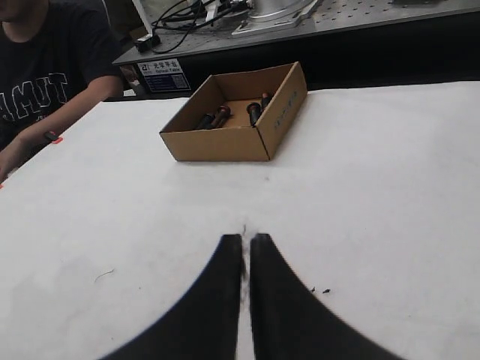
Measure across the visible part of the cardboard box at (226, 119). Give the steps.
Actual size: about 17.8 cm
Opposite edges: (161, 130), (298, 108)
Size in the image = sqrt((298 - 161)^2 + (130 - 108)^2) = 139 px
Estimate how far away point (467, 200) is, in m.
0.299
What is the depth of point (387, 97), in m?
0.443
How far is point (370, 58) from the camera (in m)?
0.503
